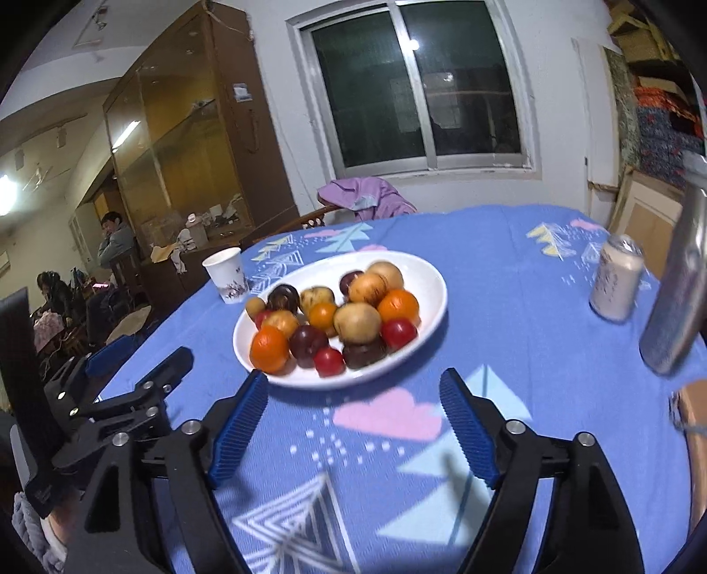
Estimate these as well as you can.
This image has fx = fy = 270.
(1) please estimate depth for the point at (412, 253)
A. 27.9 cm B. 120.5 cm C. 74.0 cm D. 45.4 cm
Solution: D
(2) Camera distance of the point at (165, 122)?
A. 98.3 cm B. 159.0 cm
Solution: A
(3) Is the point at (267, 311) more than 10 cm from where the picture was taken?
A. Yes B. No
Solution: A
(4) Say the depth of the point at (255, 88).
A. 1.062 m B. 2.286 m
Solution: A
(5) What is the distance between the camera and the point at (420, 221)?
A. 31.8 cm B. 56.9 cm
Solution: B
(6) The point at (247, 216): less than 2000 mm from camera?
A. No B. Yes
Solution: B
